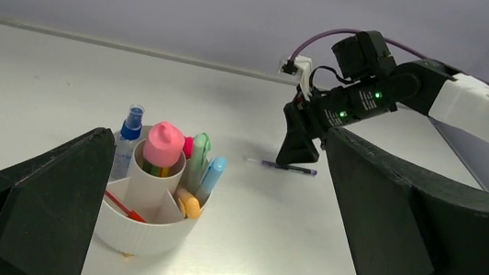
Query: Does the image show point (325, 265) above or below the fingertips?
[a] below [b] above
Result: a
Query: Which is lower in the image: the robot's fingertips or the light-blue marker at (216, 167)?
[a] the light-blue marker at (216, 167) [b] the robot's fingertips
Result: a
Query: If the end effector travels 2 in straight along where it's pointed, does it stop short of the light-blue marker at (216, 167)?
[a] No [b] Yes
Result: b
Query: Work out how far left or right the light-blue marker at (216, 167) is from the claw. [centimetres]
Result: left 1.2 cm
